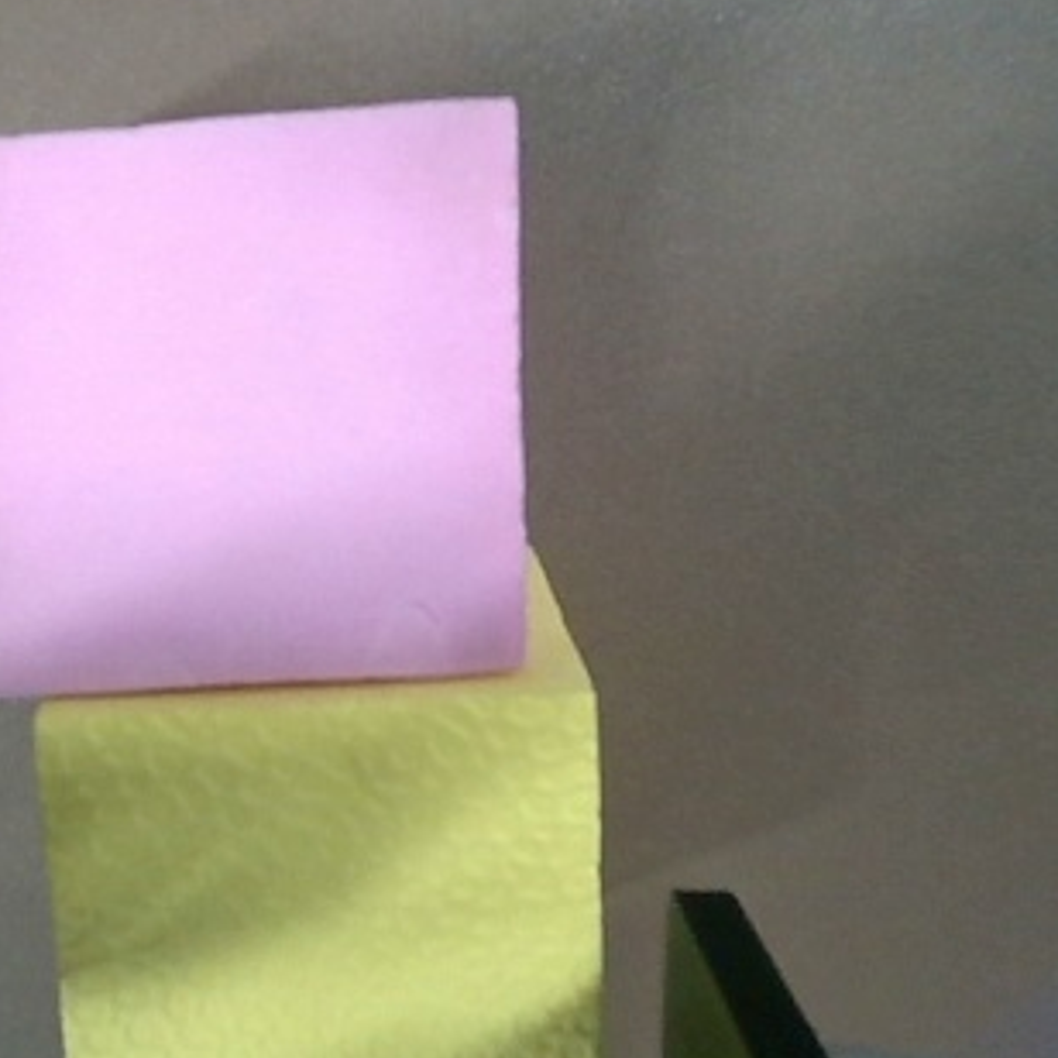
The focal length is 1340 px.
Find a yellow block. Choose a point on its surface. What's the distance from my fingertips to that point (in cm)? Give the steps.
Where the fingertips would meet: at (281, 957), depth ~ 16.4 cm
Yellow block: at (328, 936), depth ~ 14.1 cm
Forward = object depth - fingertip depth = 14.1 - 16.4 = -2.3 cm
Right of the fingertips ~ 0.6 cm
Down from the fingertips ~ -1.1 cm
Total distance = sqrt(forward**2 + right**2 + down**2) = sqrt((-2.3)**2 + 0.6**2 + (-1.1)**2) = 2.6 cm
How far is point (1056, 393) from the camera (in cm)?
19.2
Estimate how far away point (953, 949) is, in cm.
20.7
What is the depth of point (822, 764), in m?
0.202
